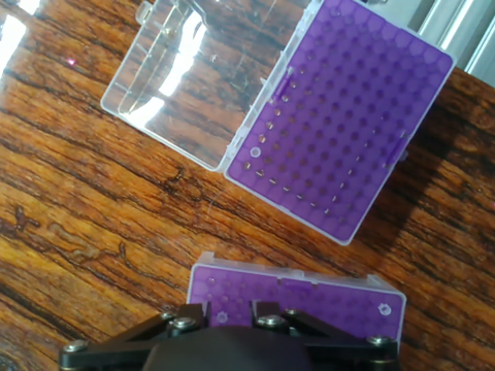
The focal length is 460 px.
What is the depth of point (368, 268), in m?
0.308
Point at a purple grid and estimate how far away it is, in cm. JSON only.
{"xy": [335, 125], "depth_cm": 26.1}
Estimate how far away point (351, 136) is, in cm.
26.2
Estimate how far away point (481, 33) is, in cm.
30.6
